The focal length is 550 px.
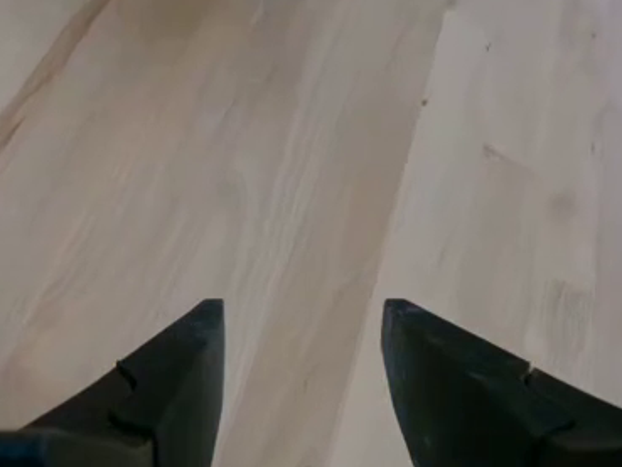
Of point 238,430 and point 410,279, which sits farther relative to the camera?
point 410,279

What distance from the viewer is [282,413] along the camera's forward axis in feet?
0.781

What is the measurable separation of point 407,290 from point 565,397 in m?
0.220

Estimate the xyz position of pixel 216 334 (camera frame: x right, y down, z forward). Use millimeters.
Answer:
(-16, 17, 90)

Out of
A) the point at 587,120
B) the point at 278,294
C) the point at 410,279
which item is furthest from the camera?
the point at 587,120

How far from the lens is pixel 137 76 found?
266mm

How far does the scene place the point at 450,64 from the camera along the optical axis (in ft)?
1.212

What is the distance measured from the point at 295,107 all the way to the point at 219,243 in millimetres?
95

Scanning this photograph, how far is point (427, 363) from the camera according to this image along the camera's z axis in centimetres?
8.6

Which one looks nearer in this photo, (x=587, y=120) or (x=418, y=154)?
(x=418, y=154)

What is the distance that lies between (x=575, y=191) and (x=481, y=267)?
10.6cm

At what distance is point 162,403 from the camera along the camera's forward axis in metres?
0.063

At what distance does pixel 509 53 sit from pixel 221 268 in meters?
0.276

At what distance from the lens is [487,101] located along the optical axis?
371 mm

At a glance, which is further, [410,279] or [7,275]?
[410,279]

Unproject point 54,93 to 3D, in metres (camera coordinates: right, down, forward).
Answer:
(-0.120, -0.066, 0.244)

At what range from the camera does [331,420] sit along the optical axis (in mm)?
246

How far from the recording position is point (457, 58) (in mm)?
375

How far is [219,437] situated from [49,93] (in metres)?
0.173

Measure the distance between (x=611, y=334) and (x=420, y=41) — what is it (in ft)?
0.700

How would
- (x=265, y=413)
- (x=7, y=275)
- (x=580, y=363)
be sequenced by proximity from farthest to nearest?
(x=580, y=363), (x=265, y=413), (x=7, y=275)

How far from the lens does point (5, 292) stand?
205mm

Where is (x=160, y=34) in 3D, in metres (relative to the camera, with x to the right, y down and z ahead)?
(-0.080, -0.106, 0.281)
